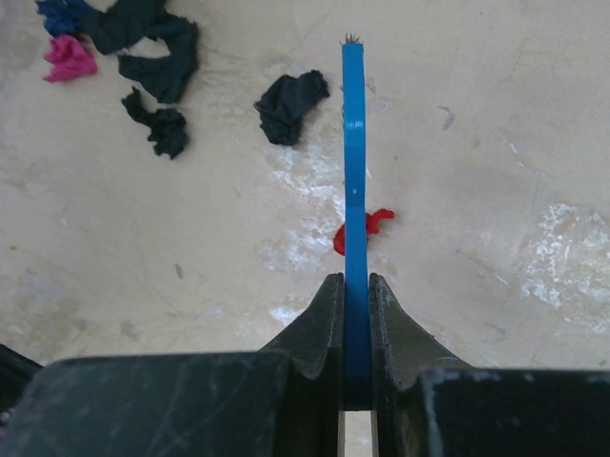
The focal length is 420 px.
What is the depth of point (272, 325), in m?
0.351
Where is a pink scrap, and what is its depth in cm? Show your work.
Position in the image: (72, 60)
Opposite edges: (44, 58), (94, 58)
Size in pixels = 94 - 44 = 50 px
Real size ≈ 4.9 cm
Depth = focal length · real size / size in pixels = 420 · 4.9 / 50 = 41.2 cm
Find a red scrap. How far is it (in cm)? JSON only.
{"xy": [383, 214], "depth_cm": 32.3}
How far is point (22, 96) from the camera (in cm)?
44.1
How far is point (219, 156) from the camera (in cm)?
37.5
